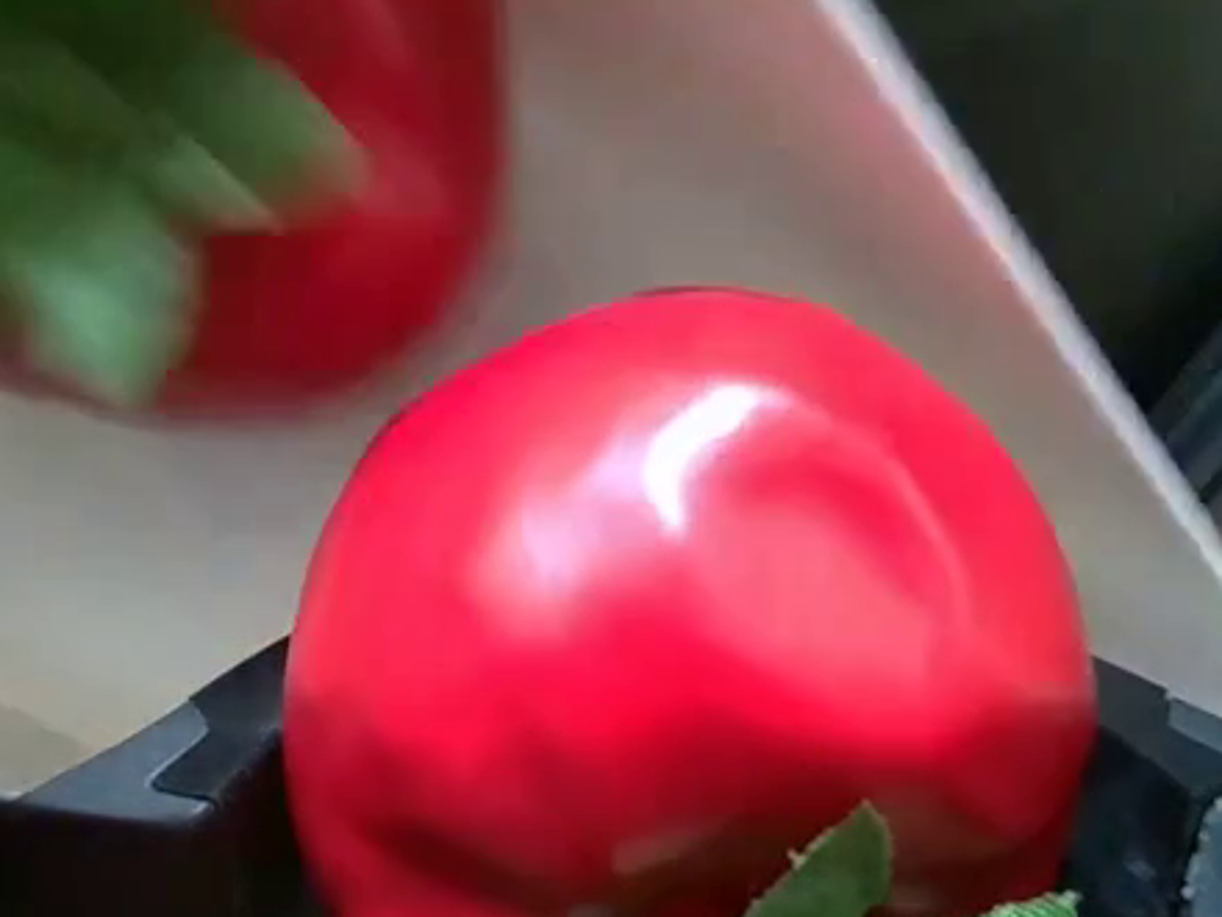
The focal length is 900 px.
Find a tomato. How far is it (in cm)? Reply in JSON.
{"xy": [687, 621], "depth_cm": 6.1}
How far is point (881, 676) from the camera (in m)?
0.064
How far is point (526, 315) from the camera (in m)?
0.150
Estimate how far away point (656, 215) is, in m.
0.151
